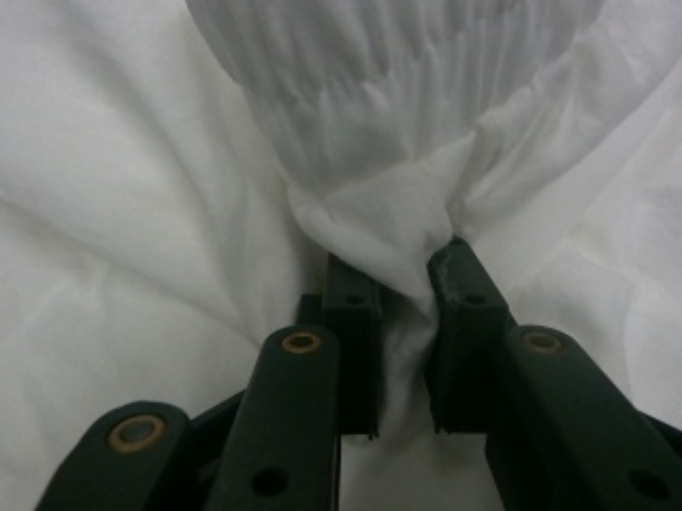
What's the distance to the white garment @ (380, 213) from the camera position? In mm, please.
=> The white garment @ (380, 213) sits about 91 mm away.
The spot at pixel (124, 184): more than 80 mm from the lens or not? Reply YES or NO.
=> YES.
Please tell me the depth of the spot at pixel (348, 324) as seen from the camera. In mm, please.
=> The spot at pixel (348, 324) sits about 77 mm away.
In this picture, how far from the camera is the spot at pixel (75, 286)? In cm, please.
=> Maybe 12.3 cm.
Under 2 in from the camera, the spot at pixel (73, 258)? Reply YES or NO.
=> NO.
